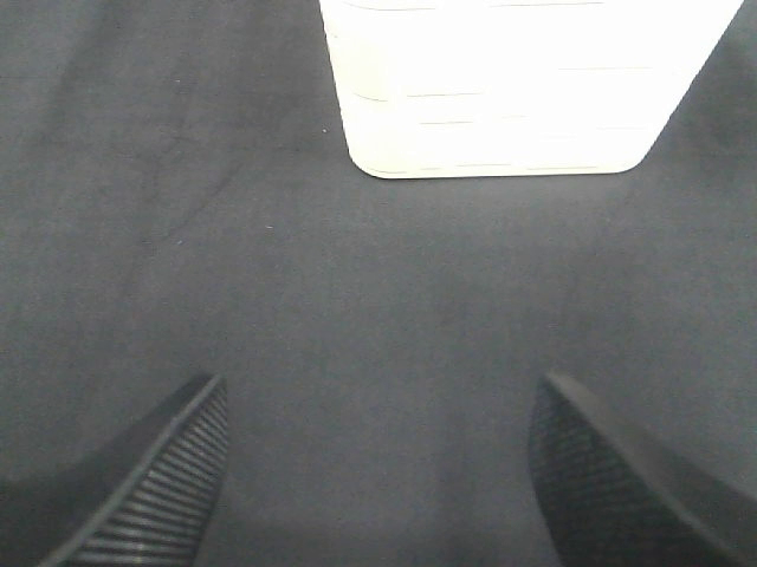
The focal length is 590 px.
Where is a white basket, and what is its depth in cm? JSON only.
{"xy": [522, 83], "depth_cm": 34.4}
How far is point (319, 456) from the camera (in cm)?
32.1
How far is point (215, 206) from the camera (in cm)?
41.7
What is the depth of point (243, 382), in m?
0.345
